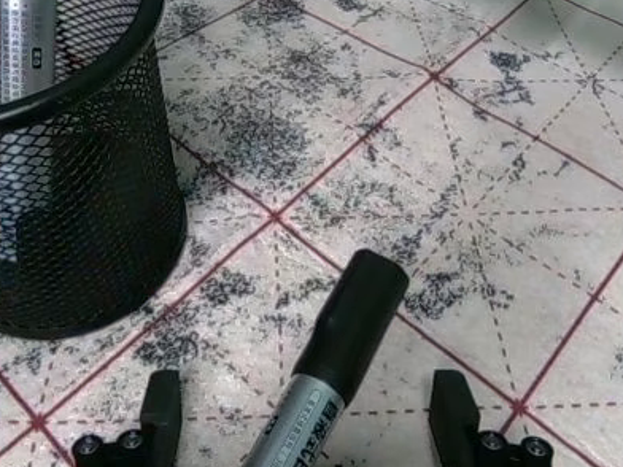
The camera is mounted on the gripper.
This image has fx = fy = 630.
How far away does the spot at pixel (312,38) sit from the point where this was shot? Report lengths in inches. 11.1
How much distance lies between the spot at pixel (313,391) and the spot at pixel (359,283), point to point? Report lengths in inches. 1.4
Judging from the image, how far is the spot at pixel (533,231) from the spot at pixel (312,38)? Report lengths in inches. 5.1
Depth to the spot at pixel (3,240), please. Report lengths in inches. 5.9
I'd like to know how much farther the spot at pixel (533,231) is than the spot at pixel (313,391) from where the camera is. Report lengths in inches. 2.2
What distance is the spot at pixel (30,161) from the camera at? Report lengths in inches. 5.2
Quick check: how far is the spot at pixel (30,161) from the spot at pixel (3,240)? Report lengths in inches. 1.2
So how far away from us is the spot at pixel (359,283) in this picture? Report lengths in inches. 7.6
